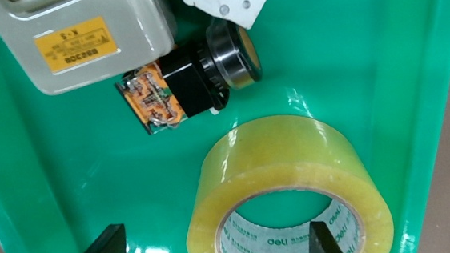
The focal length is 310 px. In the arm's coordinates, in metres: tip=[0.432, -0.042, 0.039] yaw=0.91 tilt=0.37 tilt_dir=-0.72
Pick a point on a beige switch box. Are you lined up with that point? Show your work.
Beige switch box: at (61, 4)
Where the gripper would land: (219, 228)
Offset right in the image: about -0.052 m
Offset up in the image: about 0.116 m
Image right, in the arm's axes = (cos(yaw), sin(yaw)) = (cos(0.91), sin(0.91)) = (0.614, 0.790)
Image up, in the arm's axes = (-sin(yaw), cos(yaw)) = (-0.790, 0.614)
Move = offset right * image right + offset up * image up = -0.052 * (0.614, 0.790) + 0.116 * (-0.790, 0.614) = (-0.124, 0.030) m
Target = tip + move = (0.432, -0.042) + (-0.124, 0.030) = (0.308, -0.012) m
Length of the move = sqrt((-0.124)^2 + 0.030^2) = 0.128 m
Lined up (within 0.02 m)? 0.128 >= 0.02, so no
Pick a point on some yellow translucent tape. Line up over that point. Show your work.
Yellow translucent tape: at (289, 156)
Where the gripper would land: (219, 228)
Offset right in the image: about 0.036 m
Offset up in the image: about 0.040 m
Image right, in the arm's axes = (cos(yaw), sin(yaw)) = (cos(0.91), sin(0.91)) = (0.614, 0.790)
Image up, in the arm's axes = (-sin(yaw), cos(yaw)) = (-0.790, 0.614)
Move = offset right * image right + offset up * image up = 0.036 * (0.614, 0.790) + 0.040 * (-0.790, 0.614) = (-0.009, 0.053) m
Target = tip + move = (0.432, -0.042) + (-0.009, 0.053) = (0.423, 0.011) m
Length of the move = sqrt((-0.009)^2 + 0.053^2) = 0.054 m
Lined up before the move (within 0.02 m)? 0.054 >= 0.02, so no
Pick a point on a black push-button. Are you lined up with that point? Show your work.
Black push-button: at (201, 76)
Where the gripper would land: (219, 228)
Offset right in the image: about -0.006 m
Offset up in the image: about 0.079 m
Image right, in the arm's axes = (cos(yaw), sin(yaw)) = (cos(0.91), sin(0.91)) = (0.614, 0.790)
Image up, in the arm's axes = (-sin(yaw), cos(yaw)) = (-0.790, 0.614)
Move = offset right * image right + offset up * image up = -0.006 * (0.614, 0.790) + 0.079 * (-0.790, 0.614) = (-0.066, 0.044) m
Target = tip + move = (0.432, -0.042) + (-0.066, 0.044) = (0.366, 0.002) m
Length of the move = sqrt((-0.066)^2 + 0.044^2) = 0.079 m
Lined up (within 0.02 m)? 0.079 >= 0.02, so no
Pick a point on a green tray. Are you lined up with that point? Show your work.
Green tray: at (363, 35)
Where the gripper would land: (219, 228)
Offset right in the image: about 0.078 m
Offset up in the image: about 0.091 m
Image right, in the arm's axes = (cos(yaw), sin(yaw)) = (cos(0.91), sin(0.91)) = (0.614, 0.790)
Image up, in the arm's axes = (-sin(yaw), cos(yaw)) = (-0.790, 0.614)
Move = offset right * image right + offset up * image up = 0.078 * (0.614, 0.790) + 0.091 * (-0.790, 0.614) = (-0.024, 0.117) m
Target = tip + move = (0.432, -0.042) + (-0.024, 0.117) = (0.408, 0.075) m
Length of the move = sqrt((-0.024)^2 + 0.117^2) = 0.119 m
Lined up (within 0.02 m)? 0.119 >= 0.02, so no
